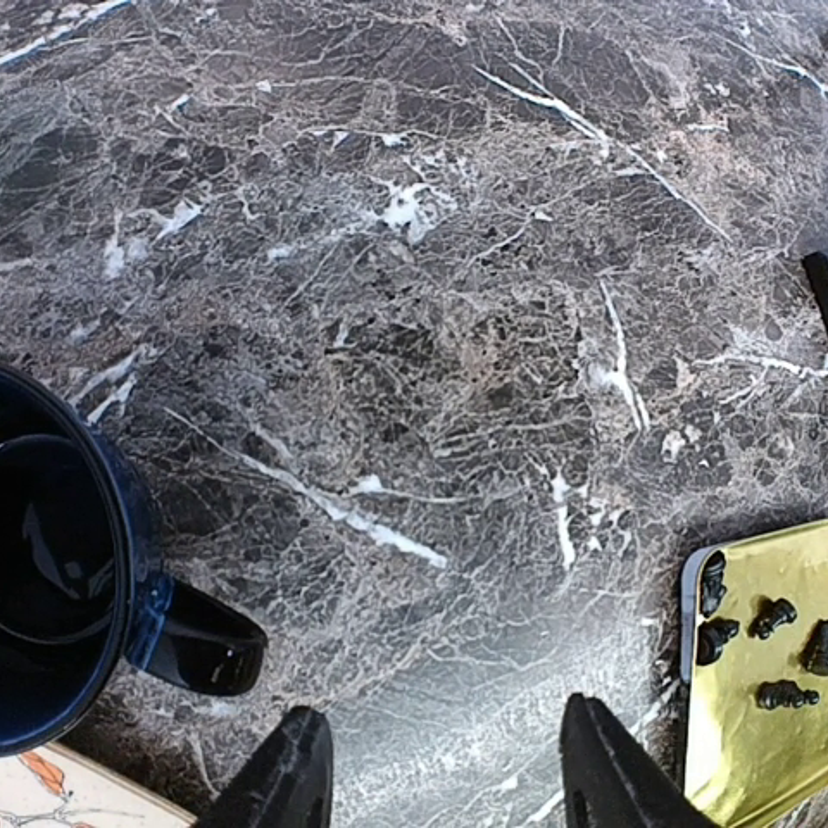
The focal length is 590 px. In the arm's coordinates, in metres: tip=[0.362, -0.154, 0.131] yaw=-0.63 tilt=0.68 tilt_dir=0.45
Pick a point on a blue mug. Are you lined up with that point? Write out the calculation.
Blue mug: pixel (18, 552)
Going straight down, the gripper lands at: (328, 622)
Error right in the picture ≈ -0.112 m
Error up in the picture ≈ 0.023 m
Picture right, in the arm's axes = (cos(yaw), sin(yaw)) = (cos(-0.63), sin(-0.63)) = (0.808, -0.589)
Picture up, in the arm's axes = (-sin(yaw), cos(yaw)) = (0.589, 0.808)
Move = error right × picture right + error up × picture up = -0.112 × (0.808, -0.589) + 0.023 × (0.589, 0.808) = (-0.077, 0.085) m
Goal = tip + move = (0.362, -0.154) + (-0.077, 0.085) = (0.285, -0.069) m
Length of the move = √((-0.077)² + 0.085²) = 0.115 m
Lined up (within 0.02 m)? 0.115 ≥ 0.02, so no
